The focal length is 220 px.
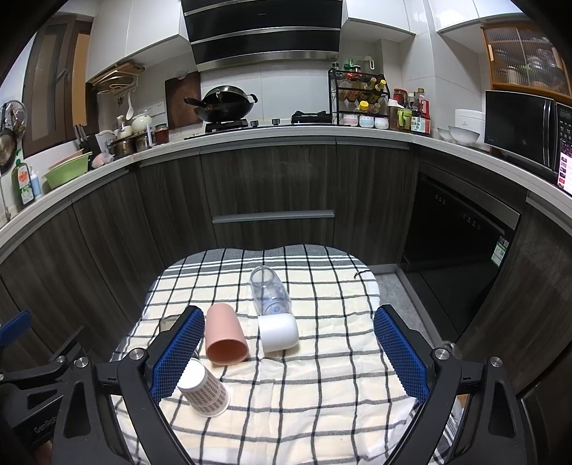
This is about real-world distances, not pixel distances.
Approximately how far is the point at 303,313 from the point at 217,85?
148.9cm

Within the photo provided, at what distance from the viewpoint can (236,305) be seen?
1.551 feet

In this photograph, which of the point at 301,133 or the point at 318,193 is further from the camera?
the point at 318,193

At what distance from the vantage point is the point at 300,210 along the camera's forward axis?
103.3 cm

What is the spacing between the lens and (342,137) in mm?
866

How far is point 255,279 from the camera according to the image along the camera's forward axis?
0.540m

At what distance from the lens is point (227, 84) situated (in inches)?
47.62

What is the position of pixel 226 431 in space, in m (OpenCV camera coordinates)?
(-0.091, 0.293, 0.219)

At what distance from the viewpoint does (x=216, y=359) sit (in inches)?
12.87

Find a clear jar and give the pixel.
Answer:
(270,292)

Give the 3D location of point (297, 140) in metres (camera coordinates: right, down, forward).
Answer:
(0.048, -0.388, 0.878)

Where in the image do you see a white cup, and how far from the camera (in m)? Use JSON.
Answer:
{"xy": [278, 332], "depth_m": 0.339}

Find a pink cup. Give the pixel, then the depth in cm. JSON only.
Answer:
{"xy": [225, 339], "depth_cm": 31.1}

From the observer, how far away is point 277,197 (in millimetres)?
1004

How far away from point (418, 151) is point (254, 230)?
885 millimetres

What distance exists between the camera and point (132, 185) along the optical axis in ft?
2.932

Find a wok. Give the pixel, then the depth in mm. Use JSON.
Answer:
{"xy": [228, 107], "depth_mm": 964}

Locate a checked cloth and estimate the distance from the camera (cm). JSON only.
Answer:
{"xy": [322, 387], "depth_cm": 28.9}

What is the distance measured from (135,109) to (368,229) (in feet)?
5.889

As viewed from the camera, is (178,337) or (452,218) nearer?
(178,337)

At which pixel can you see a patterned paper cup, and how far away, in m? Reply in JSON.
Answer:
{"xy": [204, 387], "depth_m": 0.224}

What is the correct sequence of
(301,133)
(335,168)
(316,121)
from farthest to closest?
1. (316,121)
2. (335,168)
3. (301,133)

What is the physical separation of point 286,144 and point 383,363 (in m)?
0.850
